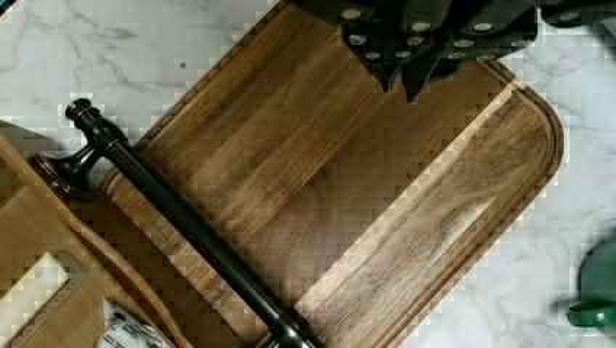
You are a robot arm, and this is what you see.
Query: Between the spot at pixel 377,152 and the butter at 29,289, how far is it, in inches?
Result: Approximately 13.0 in.
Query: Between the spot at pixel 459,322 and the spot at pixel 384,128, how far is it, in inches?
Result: Approximately 7.5 in.
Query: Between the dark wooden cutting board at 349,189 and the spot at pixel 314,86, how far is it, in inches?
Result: Approximately 4.3 in.
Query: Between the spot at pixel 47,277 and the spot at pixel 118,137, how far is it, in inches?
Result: Approximately 5.4 in.
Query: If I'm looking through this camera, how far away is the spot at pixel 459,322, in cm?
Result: The spot at pixel 459,322 sits about 40.7 cm away.
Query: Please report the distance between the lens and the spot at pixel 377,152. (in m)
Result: Estimated at 0.429 m.
